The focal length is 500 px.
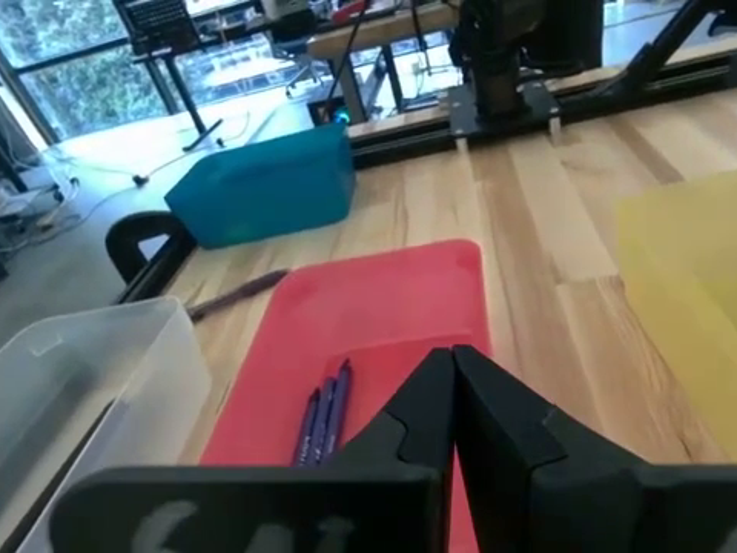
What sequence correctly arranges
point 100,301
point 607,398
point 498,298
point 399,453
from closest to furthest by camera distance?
point 399,453 < point 607,398 < point 498,298 < point 100,301

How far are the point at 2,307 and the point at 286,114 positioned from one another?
2.056 meters

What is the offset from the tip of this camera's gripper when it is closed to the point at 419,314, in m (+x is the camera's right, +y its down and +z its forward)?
(0.016, 0.005, 0.217)

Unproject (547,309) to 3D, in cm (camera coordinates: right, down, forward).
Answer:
(12.0, 2.2, 32.5)

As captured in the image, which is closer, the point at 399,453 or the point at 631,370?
the point at 399,453

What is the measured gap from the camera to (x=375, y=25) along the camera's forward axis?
1.703 m

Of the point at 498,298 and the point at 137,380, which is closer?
the point at 137,380

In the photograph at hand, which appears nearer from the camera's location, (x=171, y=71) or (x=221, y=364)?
(x=221, y=364)

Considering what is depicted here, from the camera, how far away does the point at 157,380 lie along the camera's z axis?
297 millimetres

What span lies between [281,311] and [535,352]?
0.513ft

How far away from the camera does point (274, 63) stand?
405.0 centimetres

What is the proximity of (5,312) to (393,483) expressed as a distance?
10.543 feet

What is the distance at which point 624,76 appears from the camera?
54.7cm

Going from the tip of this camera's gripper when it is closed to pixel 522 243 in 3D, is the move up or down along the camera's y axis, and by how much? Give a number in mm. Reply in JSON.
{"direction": "up", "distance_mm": 47}

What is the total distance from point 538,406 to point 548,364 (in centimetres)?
23.1

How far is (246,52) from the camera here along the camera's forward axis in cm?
399.9

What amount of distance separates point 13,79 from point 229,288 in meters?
4.777

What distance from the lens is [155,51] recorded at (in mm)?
3670

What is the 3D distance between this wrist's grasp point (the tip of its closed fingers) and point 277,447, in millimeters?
183

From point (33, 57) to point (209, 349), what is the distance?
4.824 meters

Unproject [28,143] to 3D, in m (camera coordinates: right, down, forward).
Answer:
(-2.649, -1.037, 4.050)

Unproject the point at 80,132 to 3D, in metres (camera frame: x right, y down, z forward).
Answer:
(-2.461, -1.231, 4.421)

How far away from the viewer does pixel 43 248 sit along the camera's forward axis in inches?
129.13

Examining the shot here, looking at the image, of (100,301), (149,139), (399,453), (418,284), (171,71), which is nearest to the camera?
(399,453)

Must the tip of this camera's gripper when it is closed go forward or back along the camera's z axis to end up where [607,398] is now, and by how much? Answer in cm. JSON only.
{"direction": "forward", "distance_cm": 14.8}

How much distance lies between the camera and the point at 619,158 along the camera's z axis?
466 millimetres

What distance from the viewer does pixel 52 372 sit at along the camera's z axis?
368 mm
